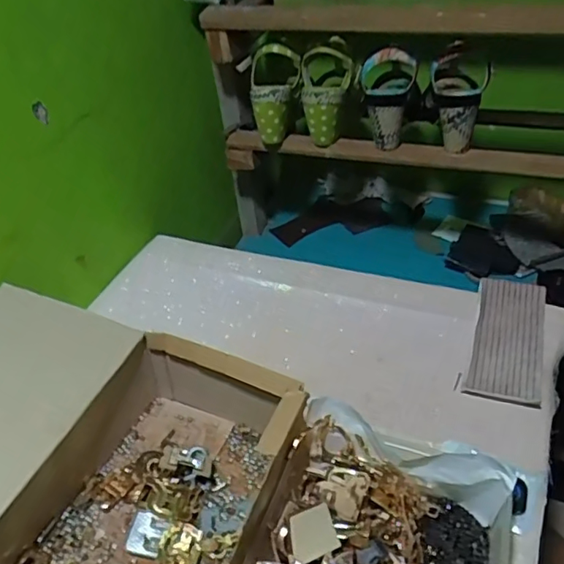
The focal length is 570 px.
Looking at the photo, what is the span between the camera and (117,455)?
615 mm

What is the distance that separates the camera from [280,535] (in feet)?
1.583

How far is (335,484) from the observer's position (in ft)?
1.675

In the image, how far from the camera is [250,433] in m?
0.614

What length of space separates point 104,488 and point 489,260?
69.7 cm

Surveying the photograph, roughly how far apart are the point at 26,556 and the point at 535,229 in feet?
2.984

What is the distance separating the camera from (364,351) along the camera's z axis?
0.699 m

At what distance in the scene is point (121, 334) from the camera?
1.950 ft

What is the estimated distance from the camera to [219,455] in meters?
0.598

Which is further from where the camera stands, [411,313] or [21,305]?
[411,313]

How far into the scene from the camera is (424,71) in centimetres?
83.9

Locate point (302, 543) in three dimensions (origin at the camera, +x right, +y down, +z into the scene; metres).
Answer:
(0.017, 0.215, 0.467)

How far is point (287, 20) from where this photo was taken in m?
0.814

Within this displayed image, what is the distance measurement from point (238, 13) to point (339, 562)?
2.399 feet

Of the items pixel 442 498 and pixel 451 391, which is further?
pixel 451 391

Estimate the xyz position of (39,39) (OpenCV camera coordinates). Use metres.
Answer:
(-0.298, -0.297, 0.696)

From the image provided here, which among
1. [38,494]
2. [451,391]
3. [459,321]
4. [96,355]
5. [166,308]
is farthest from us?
[166,308]

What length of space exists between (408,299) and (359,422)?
9.95 inches

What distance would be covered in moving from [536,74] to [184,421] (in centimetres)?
78.6

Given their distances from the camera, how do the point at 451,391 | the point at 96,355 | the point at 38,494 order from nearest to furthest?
the point at 38,494 → the point at 96,355 → the point at 451,391

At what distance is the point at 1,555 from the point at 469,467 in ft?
1.355

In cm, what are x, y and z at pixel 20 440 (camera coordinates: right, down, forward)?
(-24.3, 14.7, 52.5)

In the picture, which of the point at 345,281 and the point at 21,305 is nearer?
the point at 21,305
